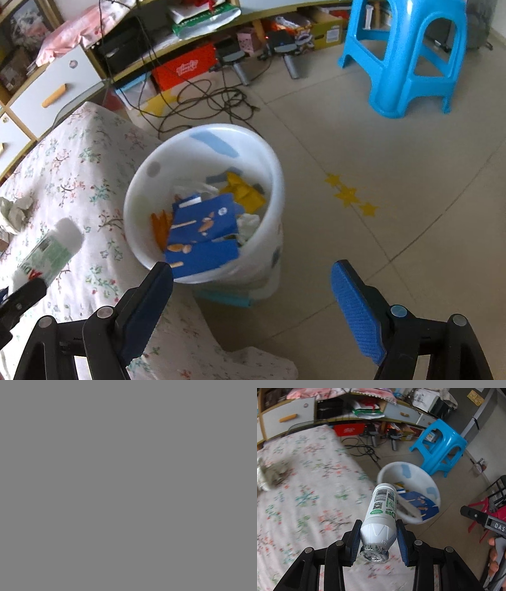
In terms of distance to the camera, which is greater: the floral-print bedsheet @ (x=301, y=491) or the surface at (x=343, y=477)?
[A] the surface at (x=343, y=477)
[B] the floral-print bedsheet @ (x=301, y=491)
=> A
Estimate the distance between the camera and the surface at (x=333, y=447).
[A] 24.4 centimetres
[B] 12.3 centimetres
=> A
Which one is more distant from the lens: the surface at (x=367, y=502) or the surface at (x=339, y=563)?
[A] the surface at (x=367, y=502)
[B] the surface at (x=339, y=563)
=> A
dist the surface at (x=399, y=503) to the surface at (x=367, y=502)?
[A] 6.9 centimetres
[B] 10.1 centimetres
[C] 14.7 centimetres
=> A
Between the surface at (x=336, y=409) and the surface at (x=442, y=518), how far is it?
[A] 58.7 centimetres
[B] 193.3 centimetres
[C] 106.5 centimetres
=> C
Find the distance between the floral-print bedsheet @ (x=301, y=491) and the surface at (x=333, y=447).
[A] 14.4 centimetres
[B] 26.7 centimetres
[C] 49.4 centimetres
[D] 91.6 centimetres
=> A
